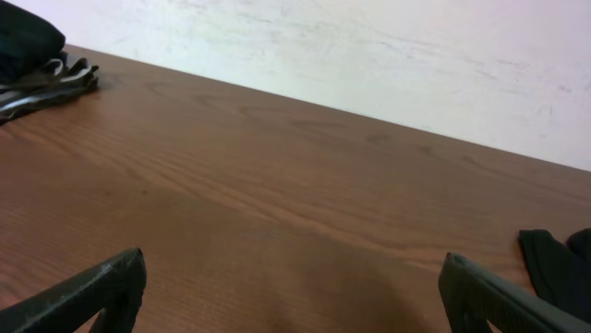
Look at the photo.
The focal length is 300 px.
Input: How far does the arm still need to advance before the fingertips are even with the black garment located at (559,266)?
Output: Approx. 183 mm.
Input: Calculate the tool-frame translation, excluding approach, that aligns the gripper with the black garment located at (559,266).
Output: Go 293 mm right and 168 mm down.
